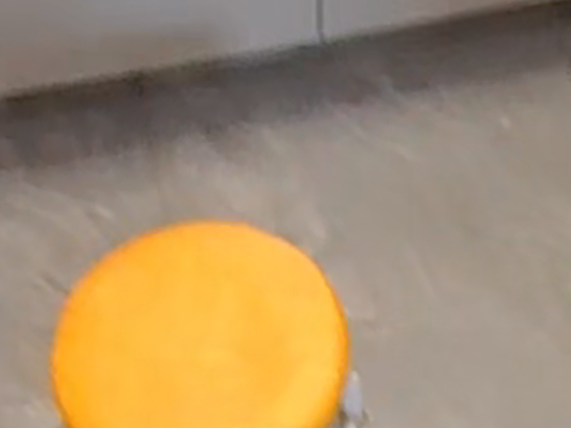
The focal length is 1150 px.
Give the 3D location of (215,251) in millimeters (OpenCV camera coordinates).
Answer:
(-61, 33, 1013)

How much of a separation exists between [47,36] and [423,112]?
0.438 meters

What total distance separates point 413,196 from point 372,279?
114mm

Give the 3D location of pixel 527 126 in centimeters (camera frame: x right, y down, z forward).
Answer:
(27.7, -10.0, 130.1)

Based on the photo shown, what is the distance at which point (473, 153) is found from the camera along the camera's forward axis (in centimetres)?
130.2

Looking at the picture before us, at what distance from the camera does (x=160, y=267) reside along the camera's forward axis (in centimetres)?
100.9

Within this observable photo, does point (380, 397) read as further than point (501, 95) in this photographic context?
No

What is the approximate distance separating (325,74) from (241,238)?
43.3cm

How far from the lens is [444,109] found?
1345 millimetres

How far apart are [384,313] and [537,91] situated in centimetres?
32.9

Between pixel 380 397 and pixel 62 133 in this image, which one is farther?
pixel 62 133

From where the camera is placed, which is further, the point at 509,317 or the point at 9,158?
the point at 9,158

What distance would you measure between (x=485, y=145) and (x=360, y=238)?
18.3 cm

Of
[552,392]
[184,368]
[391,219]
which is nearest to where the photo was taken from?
[184,368]

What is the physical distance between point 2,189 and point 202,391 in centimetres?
45.6

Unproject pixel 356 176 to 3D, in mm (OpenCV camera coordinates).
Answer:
(83, -44, 1320)

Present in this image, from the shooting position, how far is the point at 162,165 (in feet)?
4.391

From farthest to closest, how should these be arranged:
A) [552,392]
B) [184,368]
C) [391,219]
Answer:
[391,219] → [552,392] → [184,368]

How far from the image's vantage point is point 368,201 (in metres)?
1.299

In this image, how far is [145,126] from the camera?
1349mm

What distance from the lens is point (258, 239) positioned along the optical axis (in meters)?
1.017

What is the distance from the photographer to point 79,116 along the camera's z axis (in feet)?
4.400

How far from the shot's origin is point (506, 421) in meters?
1.141
